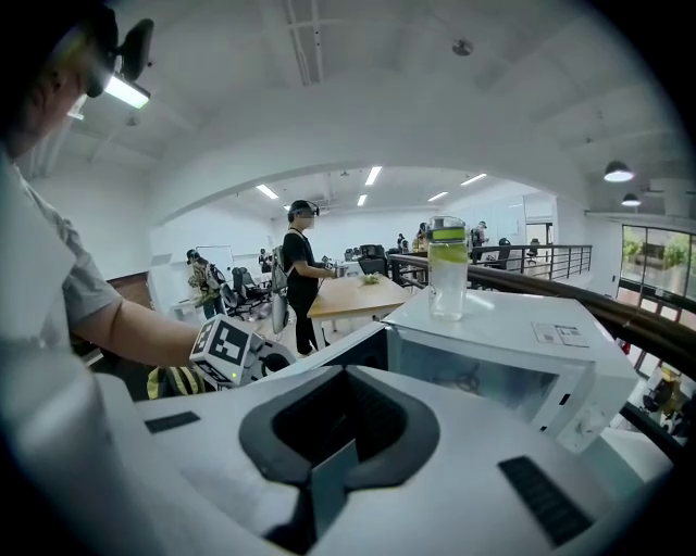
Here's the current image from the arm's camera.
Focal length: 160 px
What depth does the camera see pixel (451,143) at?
Somewhere near 1.53 m.
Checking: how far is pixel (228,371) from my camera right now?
0.17 m, roughly.
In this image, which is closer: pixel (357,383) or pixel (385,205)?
Pixel (357,383) sits closer.
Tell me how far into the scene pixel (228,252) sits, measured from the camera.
The camera is 3.45 m from pixel (228,252).
